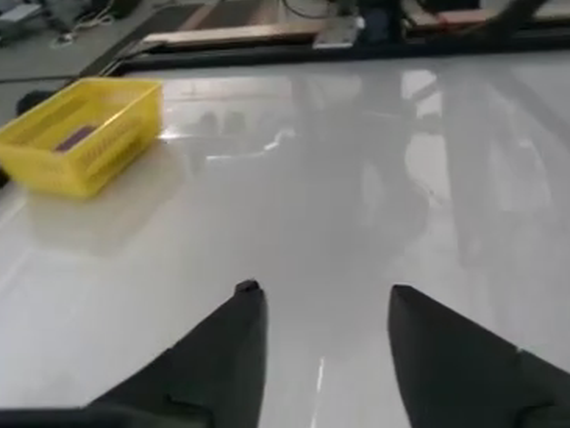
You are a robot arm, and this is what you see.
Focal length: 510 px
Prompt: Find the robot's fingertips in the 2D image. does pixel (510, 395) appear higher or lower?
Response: Lower

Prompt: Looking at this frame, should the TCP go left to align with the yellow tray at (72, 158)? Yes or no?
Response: Yes

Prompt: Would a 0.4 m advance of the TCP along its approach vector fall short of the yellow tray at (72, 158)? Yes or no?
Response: No

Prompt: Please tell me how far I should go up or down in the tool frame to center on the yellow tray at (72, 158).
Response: 0.046 m down

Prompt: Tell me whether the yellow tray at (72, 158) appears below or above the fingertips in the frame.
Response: Above

